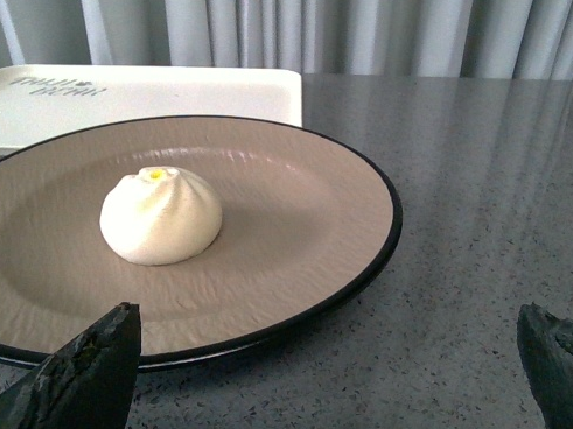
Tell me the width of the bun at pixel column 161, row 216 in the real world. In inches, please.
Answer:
Maybe 2.3 inches.
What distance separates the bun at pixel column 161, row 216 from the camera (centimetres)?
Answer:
About 21.1 centimetres.
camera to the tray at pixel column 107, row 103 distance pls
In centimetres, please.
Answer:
Somewhere near 52.1 centimetres.
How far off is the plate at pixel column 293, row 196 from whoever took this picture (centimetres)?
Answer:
Close to 27.2 centimetres.
